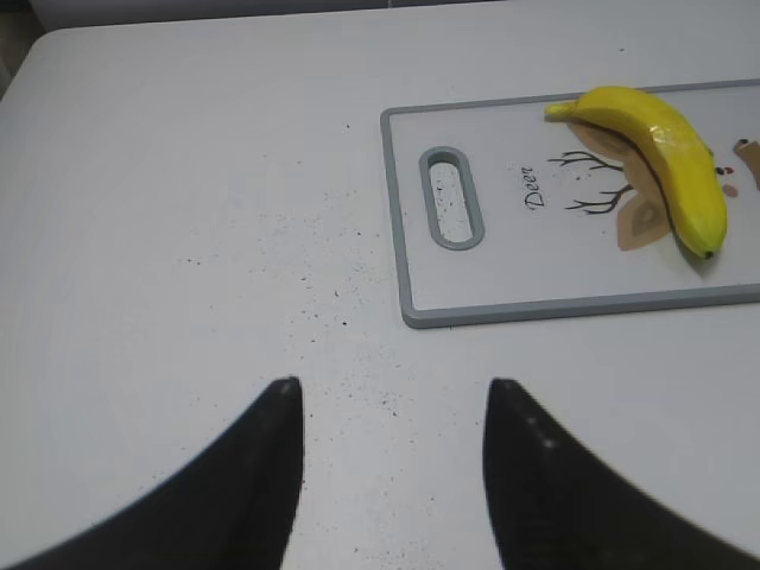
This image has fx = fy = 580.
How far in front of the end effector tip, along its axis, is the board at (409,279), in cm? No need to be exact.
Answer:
28 cm
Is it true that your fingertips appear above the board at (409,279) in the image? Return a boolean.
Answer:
False
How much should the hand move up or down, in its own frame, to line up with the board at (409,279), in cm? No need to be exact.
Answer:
8 cm down
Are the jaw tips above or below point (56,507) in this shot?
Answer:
Above
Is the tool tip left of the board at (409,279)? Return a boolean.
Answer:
True
